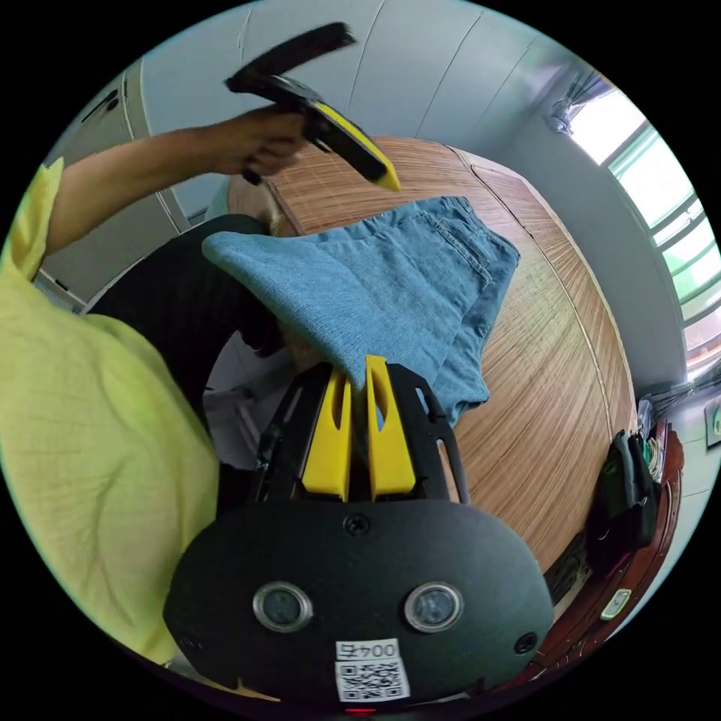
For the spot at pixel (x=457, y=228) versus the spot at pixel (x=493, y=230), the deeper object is the spot at pixel (x=493, y=230).
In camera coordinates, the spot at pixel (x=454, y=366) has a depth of 0.332 m.
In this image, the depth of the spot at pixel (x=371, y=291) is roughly 0.323 m.
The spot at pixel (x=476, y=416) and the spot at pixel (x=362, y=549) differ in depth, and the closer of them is the spot at pixel (x=362, y=549).
